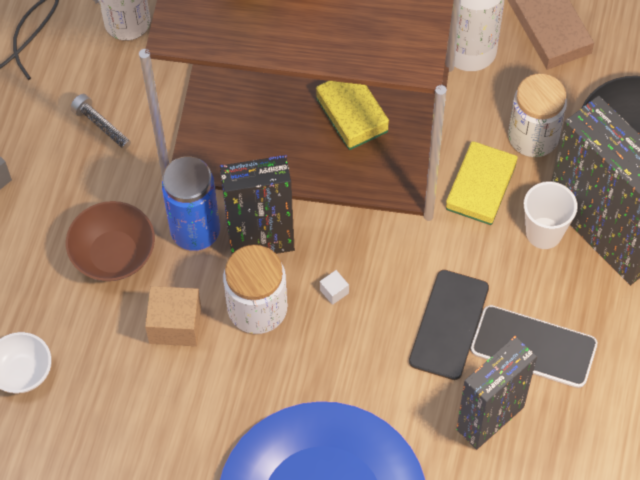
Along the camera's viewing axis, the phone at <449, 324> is 226 centimetres out.
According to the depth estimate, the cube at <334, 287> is 227 centimetres from the camera.
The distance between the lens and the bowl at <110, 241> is 233 centimetres.
